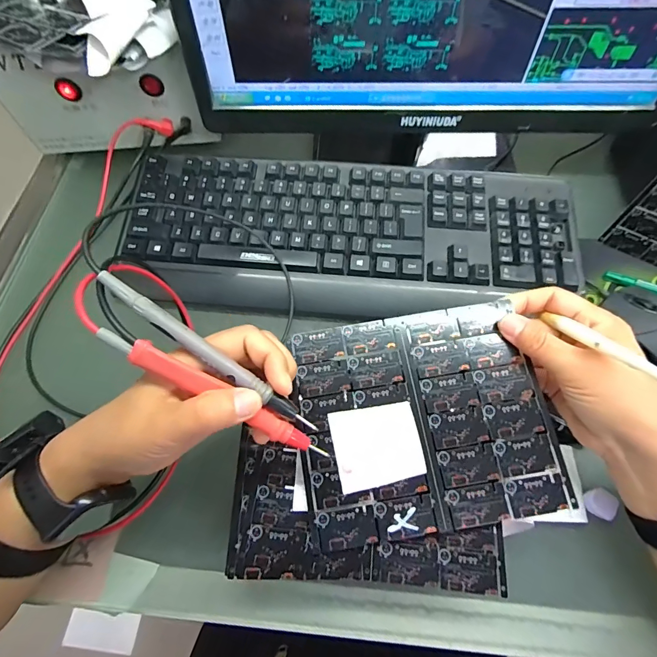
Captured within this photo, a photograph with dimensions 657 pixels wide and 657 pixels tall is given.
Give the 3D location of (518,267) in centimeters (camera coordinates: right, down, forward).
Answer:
(17.3, -5.5, 34.1)

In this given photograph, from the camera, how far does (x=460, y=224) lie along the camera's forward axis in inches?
14.08

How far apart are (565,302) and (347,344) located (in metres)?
0.155

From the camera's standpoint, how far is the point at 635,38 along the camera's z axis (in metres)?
0.305

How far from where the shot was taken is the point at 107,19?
282mm

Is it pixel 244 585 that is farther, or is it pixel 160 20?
pixel 160 20

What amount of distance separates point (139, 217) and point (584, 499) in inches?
17.77

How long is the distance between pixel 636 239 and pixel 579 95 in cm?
14.8

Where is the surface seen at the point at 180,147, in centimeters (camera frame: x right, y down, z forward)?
(-16.4, -20.1, 41.6)

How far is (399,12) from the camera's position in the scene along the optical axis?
29.3 centimetres

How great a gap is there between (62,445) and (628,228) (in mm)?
498

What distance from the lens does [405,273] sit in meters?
0.342

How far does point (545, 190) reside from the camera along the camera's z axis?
0.372 meters

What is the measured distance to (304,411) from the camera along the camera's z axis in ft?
0.846

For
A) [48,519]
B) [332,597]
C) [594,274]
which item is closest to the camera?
[48,519]

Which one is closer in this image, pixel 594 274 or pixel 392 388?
pixel 392 388

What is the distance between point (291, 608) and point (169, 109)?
46.9 cm

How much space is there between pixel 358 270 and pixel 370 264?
0.012 metres

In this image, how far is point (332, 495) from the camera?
0.242 m

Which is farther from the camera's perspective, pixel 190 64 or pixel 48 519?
pixel 190 64

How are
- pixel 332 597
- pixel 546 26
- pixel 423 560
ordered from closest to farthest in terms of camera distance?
1. pixel 423 560
2. pixel 332 597
3. pixel 546 26

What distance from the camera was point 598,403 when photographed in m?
0.232

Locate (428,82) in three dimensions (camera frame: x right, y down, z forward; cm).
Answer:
(8.9, -22.0, 33.5)
